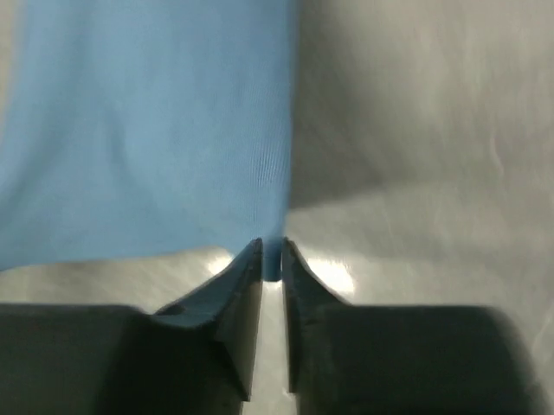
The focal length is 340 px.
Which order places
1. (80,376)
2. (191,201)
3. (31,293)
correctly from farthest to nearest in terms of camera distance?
(31,293) → (191,201) → (80,376)

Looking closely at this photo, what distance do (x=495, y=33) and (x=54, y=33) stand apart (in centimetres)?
38.8

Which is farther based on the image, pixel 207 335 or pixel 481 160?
pixel 481 160

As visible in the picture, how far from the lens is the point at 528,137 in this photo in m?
0.214

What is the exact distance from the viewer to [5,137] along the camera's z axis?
38.6 cm

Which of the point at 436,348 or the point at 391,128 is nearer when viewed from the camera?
the point at 436,348

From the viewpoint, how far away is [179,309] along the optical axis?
0.075m

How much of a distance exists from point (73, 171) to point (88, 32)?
13.3cm

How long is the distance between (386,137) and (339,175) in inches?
1.74

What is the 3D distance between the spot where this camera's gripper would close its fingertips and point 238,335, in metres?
0.066

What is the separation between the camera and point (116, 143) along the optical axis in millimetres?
309

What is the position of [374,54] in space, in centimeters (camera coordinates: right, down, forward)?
(6.6, -11.1, 24.5)

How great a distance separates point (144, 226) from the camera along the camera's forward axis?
0.324m

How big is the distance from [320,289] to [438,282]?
0.611 ft

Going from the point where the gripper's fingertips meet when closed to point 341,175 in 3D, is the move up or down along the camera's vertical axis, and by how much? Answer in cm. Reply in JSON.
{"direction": "up", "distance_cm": 4.2}

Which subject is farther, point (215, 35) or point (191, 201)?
point (191, 201)

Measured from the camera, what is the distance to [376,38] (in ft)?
0.800

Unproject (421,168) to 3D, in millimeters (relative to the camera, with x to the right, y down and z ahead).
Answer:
(98, -27, 240)

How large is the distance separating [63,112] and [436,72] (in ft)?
1.124

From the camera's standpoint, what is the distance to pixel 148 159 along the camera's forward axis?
0.293 m

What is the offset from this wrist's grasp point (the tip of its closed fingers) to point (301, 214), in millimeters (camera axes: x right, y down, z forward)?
(20, -11, 130)

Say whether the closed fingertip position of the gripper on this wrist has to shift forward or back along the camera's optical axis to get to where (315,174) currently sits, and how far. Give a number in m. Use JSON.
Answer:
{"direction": "forward", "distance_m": 0.122}

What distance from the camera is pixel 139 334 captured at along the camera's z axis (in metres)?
0.037

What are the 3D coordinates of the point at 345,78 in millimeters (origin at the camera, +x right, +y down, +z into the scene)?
(46, -96, 255)

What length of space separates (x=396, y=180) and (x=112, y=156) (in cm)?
25.2

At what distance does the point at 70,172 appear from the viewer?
0.339m

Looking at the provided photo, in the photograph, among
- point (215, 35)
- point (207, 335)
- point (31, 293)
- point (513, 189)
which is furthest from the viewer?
point (31, 293)
